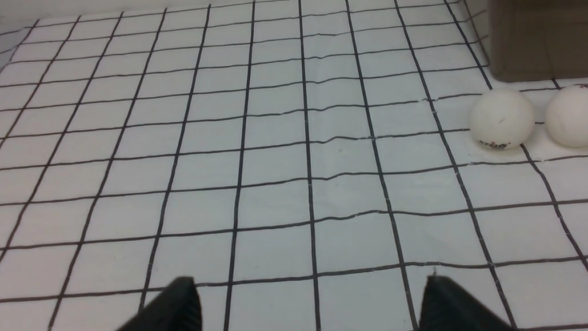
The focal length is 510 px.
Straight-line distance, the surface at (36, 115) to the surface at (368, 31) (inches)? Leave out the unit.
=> 11.8
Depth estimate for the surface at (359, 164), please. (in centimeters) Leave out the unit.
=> 34.8
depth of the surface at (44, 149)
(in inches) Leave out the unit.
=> 15.5
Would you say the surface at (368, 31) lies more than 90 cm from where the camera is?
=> nope
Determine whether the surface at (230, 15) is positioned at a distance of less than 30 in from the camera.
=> yep
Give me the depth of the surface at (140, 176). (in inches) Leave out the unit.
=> 14.2
